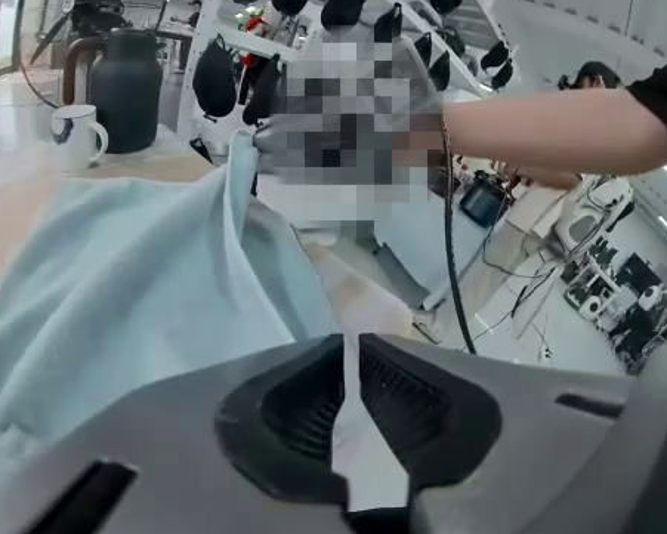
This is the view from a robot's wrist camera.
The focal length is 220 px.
### what is distance of the point at 394,68 to the camera
[centimeters] A rough figure will do. Leave out the unit.
13

### Is it more than 20 centimeters from the camera to the point at 204,68?
yes

### Could you figure out which of the point at 422,127 and the point at 318,253 is farther away?
point at 318,253

### depth of the point at 463,219
[centimeters] A rough figure will do. Leave out the unit.
114

### Give me the range from the camera to the point at 193,111. [centimeters] A rough figure will do. Leave out the unit.
60

### Report the depth value at the point at 358,157. [centimeters] A rough figure will do. Leave out the unit.
21

